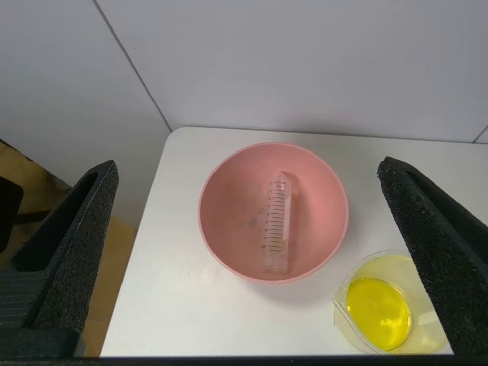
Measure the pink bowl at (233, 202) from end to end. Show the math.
Physical span ≈ 14.8 cm
Opposite edges: (199, 212), (347, 212)
Span in pixels = 347 − 199 = 148 px
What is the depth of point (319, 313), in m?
0.35
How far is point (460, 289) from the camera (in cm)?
7.6
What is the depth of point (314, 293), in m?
0.36
